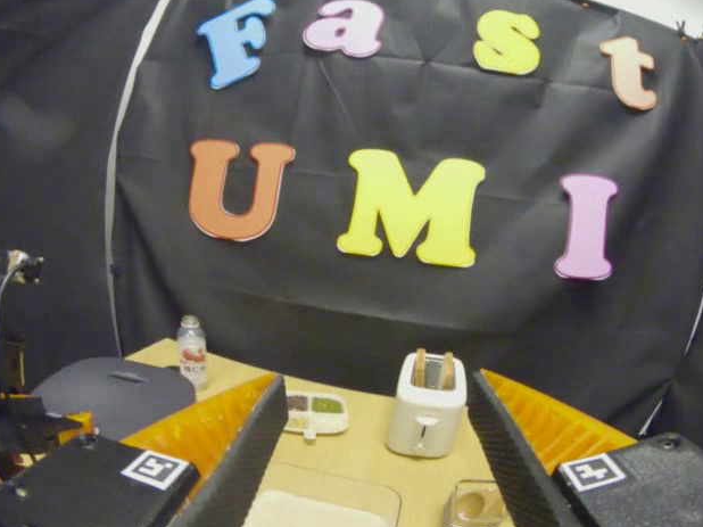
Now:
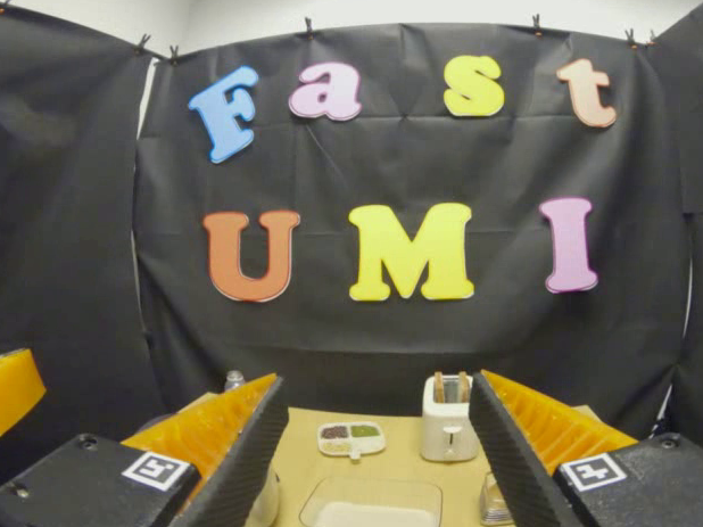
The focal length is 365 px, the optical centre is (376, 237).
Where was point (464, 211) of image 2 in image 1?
[478, 170]
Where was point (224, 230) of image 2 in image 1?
[211, 159]
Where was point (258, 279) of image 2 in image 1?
[240, 216]
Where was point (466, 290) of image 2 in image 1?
[466, 259]
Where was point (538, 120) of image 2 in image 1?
[573, 89]
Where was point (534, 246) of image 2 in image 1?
[548, 221]
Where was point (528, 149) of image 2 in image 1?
[557, 117]
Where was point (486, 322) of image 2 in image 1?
[483, 298]
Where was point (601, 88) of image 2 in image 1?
[644, 70]
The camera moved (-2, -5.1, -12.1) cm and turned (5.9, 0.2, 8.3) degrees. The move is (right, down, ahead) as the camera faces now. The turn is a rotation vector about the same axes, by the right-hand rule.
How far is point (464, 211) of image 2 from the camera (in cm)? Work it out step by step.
Same point in image 1: (478, 170)
Lens distortion: too large to triangulate
Depth by eye ≈ 107.1 cm
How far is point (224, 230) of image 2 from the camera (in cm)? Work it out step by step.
Same point in image 1: (211, 159)
Lens distortion: too large to triangulate
Depth by eye ≈ 110.5 cm
